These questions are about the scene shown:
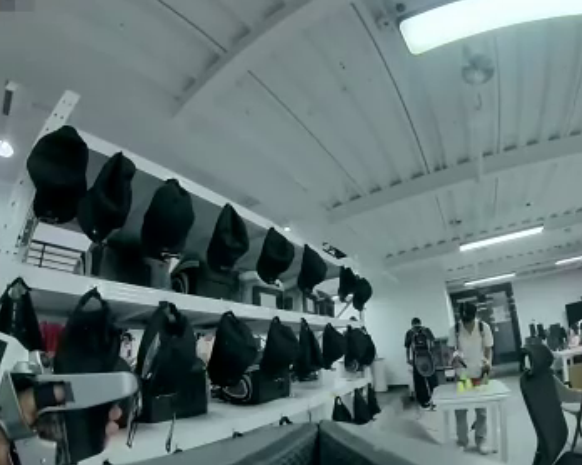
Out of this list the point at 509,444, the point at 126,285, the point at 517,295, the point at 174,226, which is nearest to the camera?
the point at 126,285

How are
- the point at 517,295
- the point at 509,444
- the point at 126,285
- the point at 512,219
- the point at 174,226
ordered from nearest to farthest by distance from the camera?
the point at 126,285, the point at 174,226, the point at 509,444, the point at 512,219, the point at 517,295

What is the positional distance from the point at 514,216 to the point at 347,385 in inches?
141.11

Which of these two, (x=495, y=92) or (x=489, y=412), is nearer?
(x=495, y=92)

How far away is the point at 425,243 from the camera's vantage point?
3.891 m

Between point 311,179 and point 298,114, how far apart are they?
0.785 m

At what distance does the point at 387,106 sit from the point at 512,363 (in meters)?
5.170

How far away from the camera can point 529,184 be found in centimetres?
231.3

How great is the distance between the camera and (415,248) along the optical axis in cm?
405.6

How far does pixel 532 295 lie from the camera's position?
3581 mm

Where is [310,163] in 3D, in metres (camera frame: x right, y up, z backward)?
(0.169, 0.640, -2.357)

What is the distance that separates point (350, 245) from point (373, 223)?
1.774ft

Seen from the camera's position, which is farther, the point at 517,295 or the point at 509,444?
the point at 517,295

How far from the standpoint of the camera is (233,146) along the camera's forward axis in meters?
2.124

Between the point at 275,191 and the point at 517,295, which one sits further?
the point at 517,295

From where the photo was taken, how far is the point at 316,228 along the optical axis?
124.24 inches

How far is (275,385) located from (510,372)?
17.417 ft

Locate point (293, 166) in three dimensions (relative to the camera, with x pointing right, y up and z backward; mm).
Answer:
(19, 615, -2396)

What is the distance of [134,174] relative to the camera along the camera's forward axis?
732 mm

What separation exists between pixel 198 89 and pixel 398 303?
4.473 meters

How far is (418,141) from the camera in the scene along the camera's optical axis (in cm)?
205.9

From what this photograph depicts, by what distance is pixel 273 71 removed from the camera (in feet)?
5.161

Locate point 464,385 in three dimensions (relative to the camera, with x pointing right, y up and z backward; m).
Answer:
(1.533, -1.278, -1.623)
